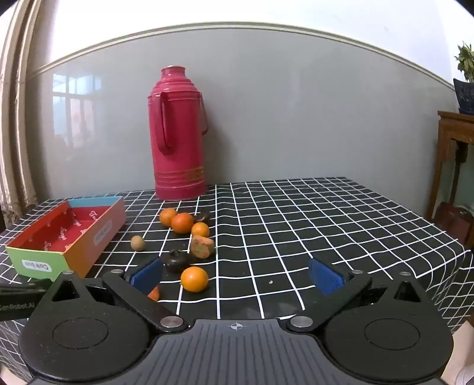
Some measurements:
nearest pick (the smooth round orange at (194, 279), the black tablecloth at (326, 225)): smooth round orange
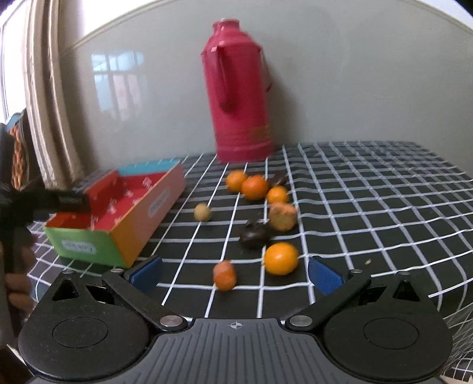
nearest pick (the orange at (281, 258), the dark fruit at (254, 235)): orange
